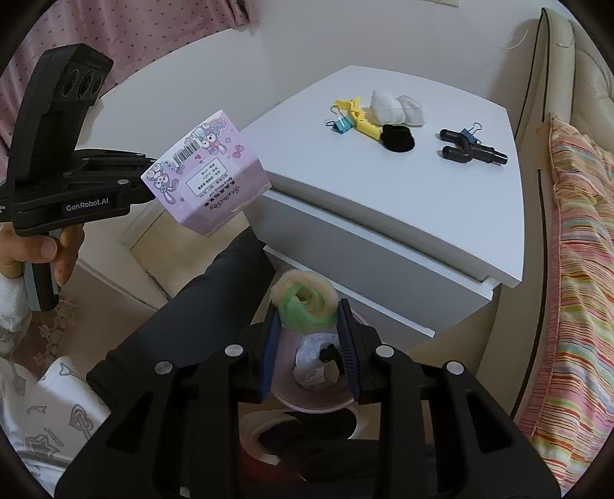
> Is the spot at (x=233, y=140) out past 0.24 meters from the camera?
no
